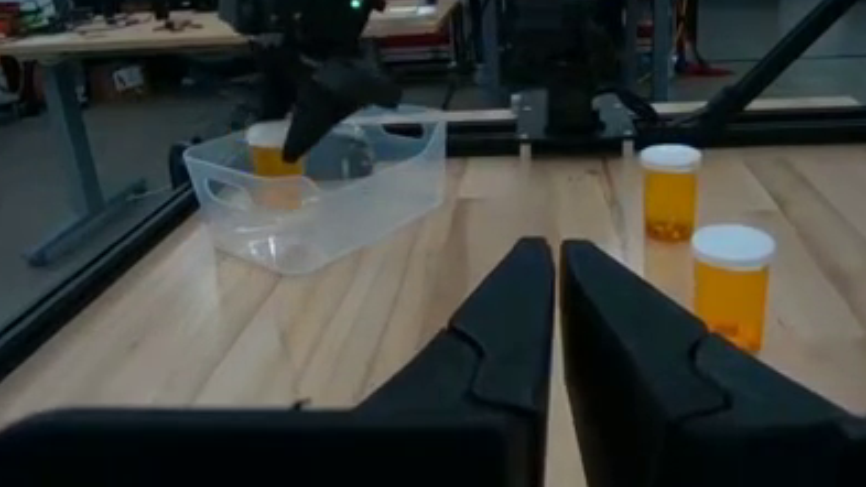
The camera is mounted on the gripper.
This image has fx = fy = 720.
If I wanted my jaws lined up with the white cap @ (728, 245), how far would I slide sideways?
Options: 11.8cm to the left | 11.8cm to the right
11.8cm to the right
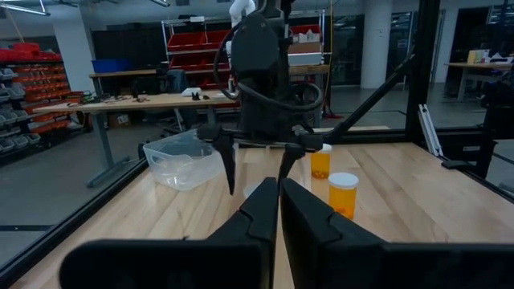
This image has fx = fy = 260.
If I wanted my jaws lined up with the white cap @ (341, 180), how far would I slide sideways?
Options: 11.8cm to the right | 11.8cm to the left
11.8cm to the right
